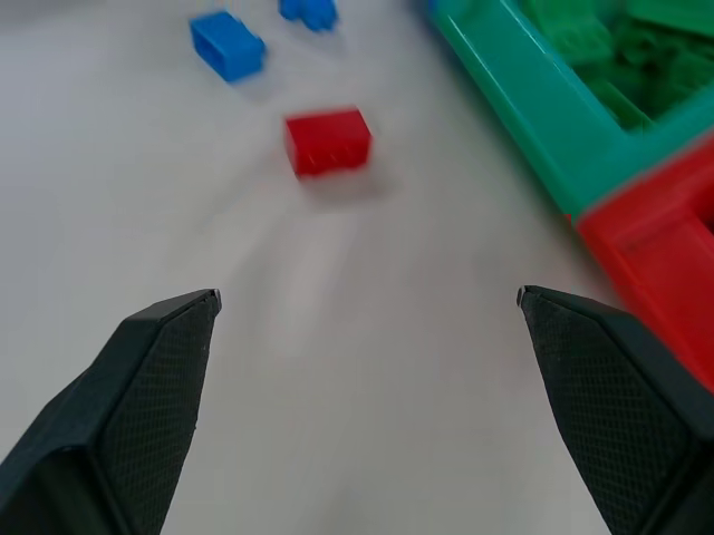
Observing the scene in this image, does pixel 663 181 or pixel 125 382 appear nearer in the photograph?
pixel 125 382

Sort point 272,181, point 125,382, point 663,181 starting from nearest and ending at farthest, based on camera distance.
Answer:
point 125,382
point 663,181
point 272,181

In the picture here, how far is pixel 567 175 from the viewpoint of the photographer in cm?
15.5

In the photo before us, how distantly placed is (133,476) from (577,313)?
0.08m

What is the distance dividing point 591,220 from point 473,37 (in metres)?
0.10

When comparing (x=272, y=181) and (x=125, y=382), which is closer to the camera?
(x=125, y=382)

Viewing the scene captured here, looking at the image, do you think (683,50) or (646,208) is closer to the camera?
(646,208)

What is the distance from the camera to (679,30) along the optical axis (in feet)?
0.67

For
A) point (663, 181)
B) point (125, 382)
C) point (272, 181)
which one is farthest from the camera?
point (272, 181)

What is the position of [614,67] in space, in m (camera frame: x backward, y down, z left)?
(-0.220, -0.100, -0.132)

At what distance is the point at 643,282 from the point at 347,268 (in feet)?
0.33

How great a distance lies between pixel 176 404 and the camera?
7.6 cm

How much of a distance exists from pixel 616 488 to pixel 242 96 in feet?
0.67

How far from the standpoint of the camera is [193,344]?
8.5 cm

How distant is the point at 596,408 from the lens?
72 mm

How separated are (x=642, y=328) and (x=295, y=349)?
0.10m

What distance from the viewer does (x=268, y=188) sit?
0.18 metres

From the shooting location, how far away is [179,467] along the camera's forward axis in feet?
0.25

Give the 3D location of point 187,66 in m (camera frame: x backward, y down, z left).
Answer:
(-0.217, -0.099, 0.081)

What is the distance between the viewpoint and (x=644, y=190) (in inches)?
5.45

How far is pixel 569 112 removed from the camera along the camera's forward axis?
0.516ft

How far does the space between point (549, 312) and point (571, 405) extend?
0.02m

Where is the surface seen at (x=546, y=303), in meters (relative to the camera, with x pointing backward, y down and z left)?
(-0.091, 0.008, -0.040)
